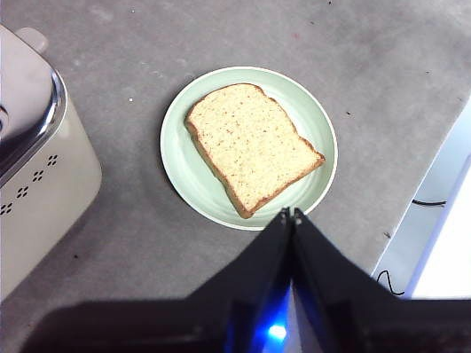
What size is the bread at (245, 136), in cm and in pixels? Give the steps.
True size ≈ 14.2 cm
Edge pixels: (212, 92), (284, 188)
Size in pixels = √((284 - 212)² + (188 - 92)²) = 120 px
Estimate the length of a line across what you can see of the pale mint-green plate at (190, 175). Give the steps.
True size ≈ 20.1 cm
Edge pixels: (168, 174), (328, 118)
Size in pixels = √((328 - 168)² + (174 - 118)²) = 170 px
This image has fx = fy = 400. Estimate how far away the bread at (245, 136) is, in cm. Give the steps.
Depth = focal length × true size / size in pixels = 400 × 14.2 / 120 = 47.3 cm
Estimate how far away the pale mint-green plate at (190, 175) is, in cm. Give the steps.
Depth = focal length × true size / size in pixels = 400 × 20.1 / 170 = 47.3 cm
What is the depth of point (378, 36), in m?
0.60
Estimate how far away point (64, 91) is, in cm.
27.0
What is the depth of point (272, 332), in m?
0.09
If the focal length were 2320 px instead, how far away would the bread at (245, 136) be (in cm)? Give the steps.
Depth = focal length × true size / size in pixels = 2320 × 14.2 / 120 = 274.5 cm
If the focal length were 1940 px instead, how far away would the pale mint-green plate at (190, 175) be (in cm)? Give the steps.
Depth = focal length × true size / size in pixels = 1940 × 20.1 / 170 = 229.4 cm
